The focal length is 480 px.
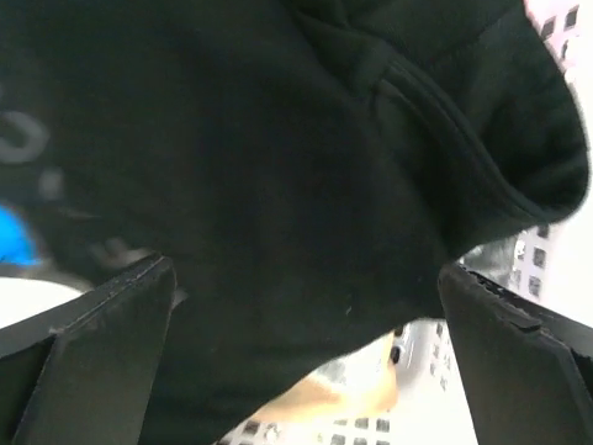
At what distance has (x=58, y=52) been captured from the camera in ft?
0.580

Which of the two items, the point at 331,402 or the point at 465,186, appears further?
the point at 331,402

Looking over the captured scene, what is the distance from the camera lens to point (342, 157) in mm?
177

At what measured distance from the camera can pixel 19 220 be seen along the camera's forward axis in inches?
8.01

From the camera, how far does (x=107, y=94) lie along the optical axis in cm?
18.0

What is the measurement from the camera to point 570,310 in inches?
5.99

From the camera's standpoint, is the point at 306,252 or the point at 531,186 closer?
the point at 531,186

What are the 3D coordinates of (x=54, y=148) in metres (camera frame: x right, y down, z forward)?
(-0.094, -0.029, 0.188)

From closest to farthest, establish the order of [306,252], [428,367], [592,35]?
[592,35]
[306,252]
[428,367]

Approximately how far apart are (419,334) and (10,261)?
195mm

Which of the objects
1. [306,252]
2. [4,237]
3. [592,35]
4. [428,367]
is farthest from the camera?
[428,367]

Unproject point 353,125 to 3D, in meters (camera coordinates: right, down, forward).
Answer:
(0.020, -0.035, 0.171)

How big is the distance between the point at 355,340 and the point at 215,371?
61mm

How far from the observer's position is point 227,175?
0.182m

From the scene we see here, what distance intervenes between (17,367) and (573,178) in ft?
0.513

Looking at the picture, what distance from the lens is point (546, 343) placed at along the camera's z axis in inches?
3.33

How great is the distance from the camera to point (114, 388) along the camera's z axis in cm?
10.7

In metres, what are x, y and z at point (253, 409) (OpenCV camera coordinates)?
(-0.019, 0.083, 0.215)

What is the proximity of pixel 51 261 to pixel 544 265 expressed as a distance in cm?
19.4

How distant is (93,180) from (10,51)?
0.055 metres

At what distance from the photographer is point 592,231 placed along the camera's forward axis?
0.148m

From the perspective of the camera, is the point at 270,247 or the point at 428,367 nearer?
the point at 270,247

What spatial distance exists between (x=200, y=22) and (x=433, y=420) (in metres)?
0.193
